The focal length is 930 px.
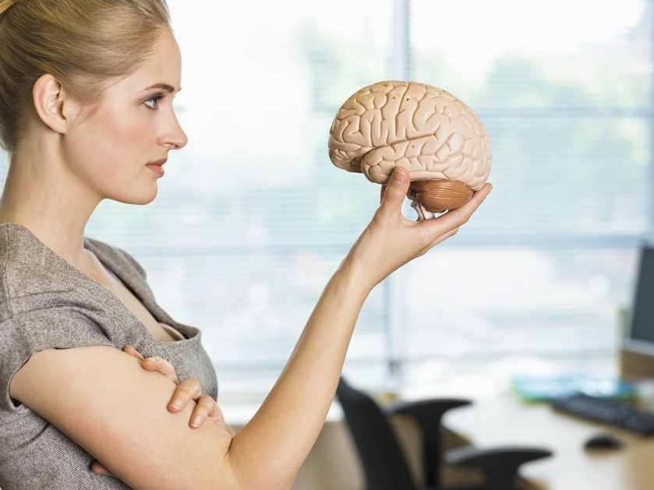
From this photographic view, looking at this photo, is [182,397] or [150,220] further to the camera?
[150,220]

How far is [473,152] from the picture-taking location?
4.06 feet

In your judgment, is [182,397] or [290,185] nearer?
[182,397]

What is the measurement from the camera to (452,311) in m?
3.47

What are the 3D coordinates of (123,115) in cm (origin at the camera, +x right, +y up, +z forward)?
(-24, 16, 114)

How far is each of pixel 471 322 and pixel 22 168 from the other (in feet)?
8.21

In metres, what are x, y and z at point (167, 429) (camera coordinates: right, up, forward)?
(-0.17, -0.20, 1.03)

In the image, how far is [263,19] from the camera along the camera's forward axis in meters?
3.30

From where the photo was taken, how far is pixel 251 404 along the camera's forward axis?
11.1 ft

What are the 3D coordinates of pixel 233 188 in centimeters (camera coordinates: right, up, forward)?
(-33, 20, 334)

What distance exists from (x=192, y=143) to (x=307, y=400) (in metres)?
2.35

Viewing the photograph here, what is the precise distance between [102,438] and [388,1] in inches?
102

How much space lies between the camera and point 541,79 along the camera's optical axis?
11.1 ft

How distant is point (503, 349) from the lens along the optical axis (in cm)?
349

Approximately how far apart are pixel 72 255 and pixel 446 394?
2.22 metres

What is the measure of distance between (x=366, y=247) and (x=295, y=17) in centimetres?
234

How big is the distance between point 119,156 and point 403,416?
200 centimetres

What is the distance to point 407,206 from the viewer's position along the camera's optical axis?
3.41 meters

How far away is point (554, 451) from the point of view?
2.50 meters

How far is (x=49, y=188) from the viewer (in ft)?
3.83

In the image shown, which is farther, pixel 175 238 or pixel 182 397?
pixel 175 238
